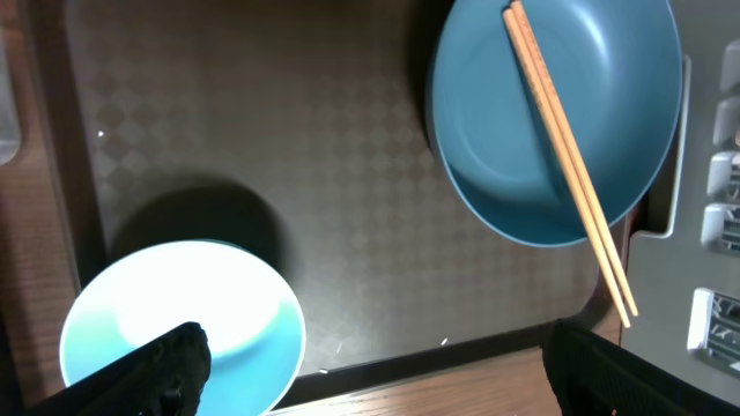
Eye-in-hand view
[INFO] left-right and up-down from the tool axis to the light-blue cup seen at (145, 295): left: 13.8 cm, then down: 7.5 cm
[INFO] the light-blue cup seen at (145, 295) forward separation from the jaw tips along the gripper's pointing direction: 11.0 cm
